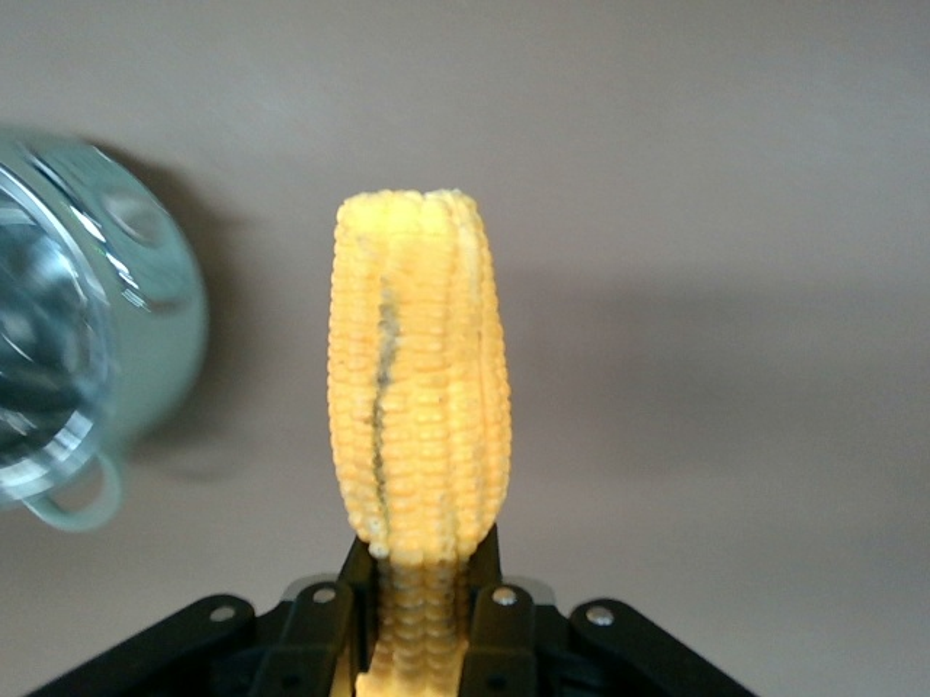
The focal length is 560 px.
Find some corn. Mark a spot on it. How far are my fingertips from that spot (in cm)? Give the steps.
Where the fingertips would meet: at (431, 555), depth ≈ 16.4 cm
Corn: at (417, 369), depth ≈ 12.9 cm
Ahead = object depth - fingertip depth = 12.9 - 16.4 = -3.5 cm
Right of the fingertips ≈ -0.1 cm
Down from the fingertips ≈ -5.5 cm
Distance = √(ahead² + right² + down²) = √((-3.5)² + (-0.1)² + (-5.5)²) = 6.5 cm
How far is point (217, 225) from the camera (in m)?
0.443
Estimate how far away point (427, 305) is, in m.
0.128
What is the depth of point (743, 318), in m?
0.457
